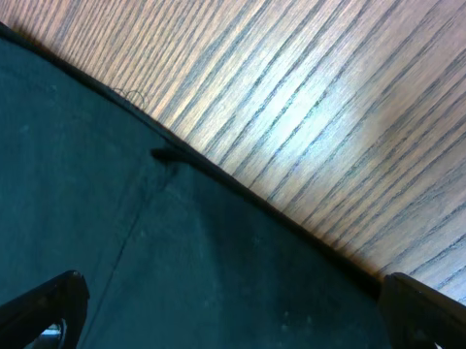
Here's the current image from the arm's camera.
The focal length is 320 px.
Left or right: which way must the jaws travel to line up with the dark fabric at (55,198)?
Answer:
left
How far should I advance the hand so its fingertips are level with the dark fabric, in m?
Answer:
0.103 metres
